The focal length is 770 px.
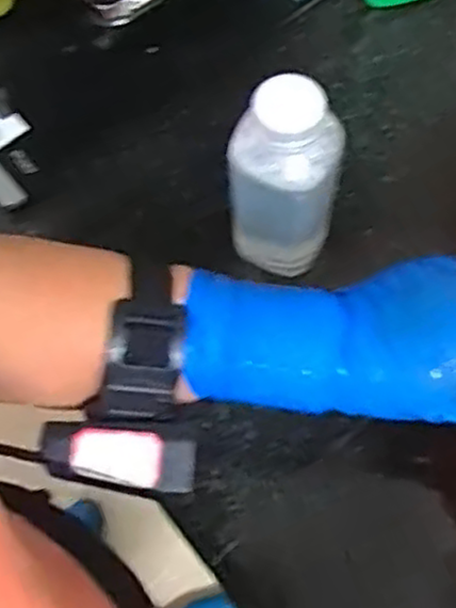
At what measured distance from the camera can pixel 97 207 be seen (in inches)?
22.93

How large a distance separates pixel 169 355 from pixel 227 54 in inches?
14.12

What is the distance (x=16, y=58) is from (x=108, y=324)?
1.178 feet

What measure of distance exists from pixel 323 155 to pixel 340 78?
218 millimetres

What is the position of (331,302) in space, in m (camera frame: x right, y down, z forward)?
(0.053, -0.001, 0.391)

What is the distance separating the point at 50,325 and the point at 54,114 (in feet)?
1.064

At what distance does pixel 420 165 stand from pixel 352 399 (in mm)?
281

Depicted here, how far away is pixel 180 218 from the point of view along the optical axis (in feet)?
1.915

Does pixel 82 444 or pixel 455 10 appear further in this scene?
pixel 455 10

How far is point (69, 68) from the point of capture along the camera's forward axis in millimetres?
626

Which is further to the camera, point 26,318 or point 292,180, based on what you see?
point 292,180

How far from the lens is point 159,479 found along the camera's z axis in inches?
14.16

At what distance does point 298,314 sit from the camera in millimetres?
385

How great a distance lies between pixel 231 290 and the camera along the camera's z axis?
15.07 inches

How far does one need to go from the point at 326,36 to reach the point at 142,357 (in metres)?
0.396

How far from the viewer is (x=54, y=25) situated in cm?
62.3

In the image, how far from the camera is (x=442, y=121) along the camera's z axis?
2.004ft

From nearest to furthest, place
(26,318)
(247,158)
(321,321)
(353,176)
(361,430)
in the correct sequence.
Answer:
(26,318), (321,321), (247,158), (361,430), (353,176)

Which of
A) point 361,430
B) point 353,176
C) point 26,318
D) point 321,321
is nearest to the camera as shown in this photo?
point 26,318

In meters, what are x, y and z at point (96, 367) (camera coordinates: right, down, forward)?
(-0.059, 0.027, 0.358)

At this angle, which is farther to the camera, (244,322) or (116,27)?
(116,27)

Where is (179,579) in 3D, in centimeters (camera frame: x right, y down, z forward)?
(-6.8, 40.0, 121.6)

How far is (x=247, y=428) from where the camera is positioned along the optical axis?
0.536 meters
